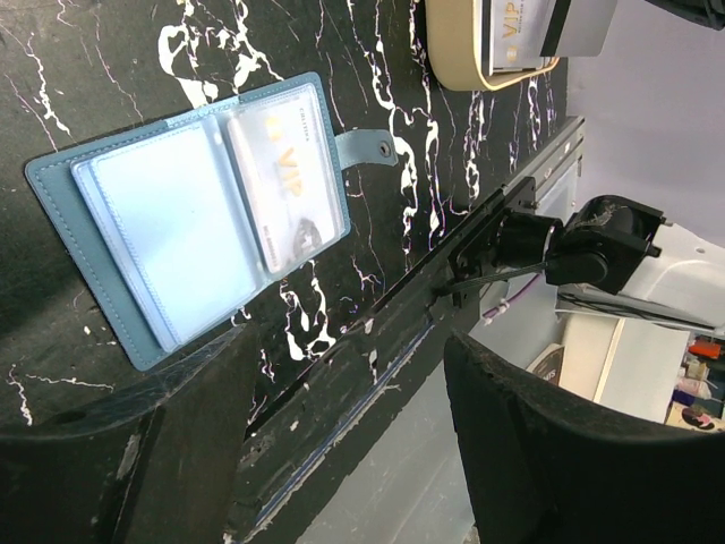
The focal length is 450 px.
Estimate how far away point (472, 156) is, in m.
0.425
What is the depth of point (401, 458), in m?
0.449
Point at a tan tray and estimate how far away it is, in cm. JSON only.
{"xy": [451, 19], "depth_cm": 30.1}
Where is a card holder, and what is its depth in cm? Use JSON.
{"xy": [179, 214], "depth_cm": 20.5}
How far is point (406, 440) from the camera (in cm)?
44.7
